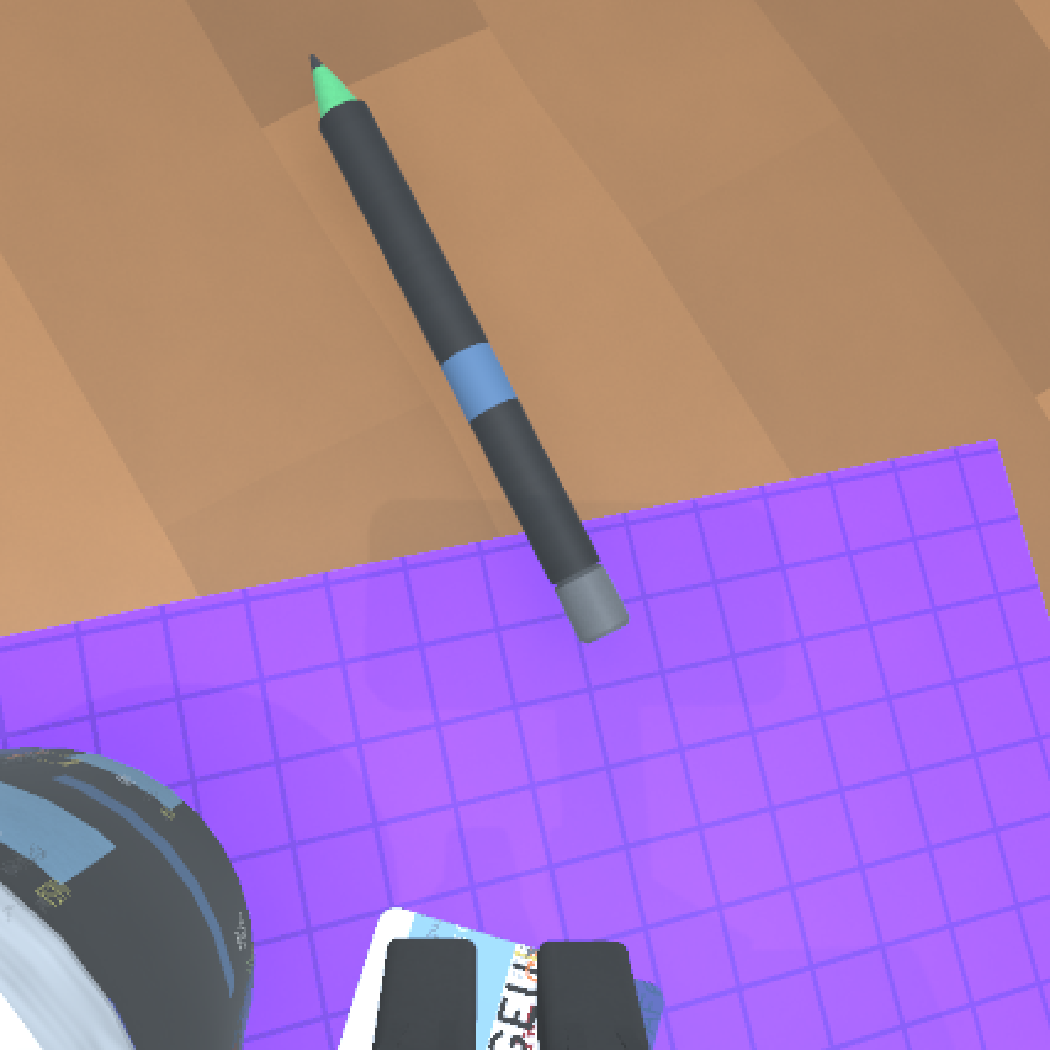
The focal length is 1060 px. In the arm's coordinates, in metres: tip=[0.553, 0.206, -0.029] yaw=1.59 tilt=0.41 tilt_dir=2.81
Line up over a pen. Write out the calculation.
Pen: at (469, 361)
Going straight down, the gripper lands at: (443, 891)
Gap right in the image ≈ 0.001 m
Gap up in the image ≈ 0.096 m
Image right, in the arm's axes = (cos(yaw), sin(yaw)) = (cos(1.59), sin(1.59)) = (-0.019, 1.000)
Image up, in the arm's axes = (-sin(yaw), cos(yaw)) = (-1.000, -0.019)
Move = gap right × image right + gap up × image up = 0.001 × (-0.019, 1.000) + 0.096 × (-1.000, -0.019) = (-0.096, -0.001) m
New position = tip + move = (0.553, 0.206) + (-0.096, -0.001) = (0.457, 0.205) m
Distance to move = √((-0.096)² + (-0.001)²) = 0.096 m
Already lined up (within 0.02 m)? 0.096 ≥ 0.02, so no
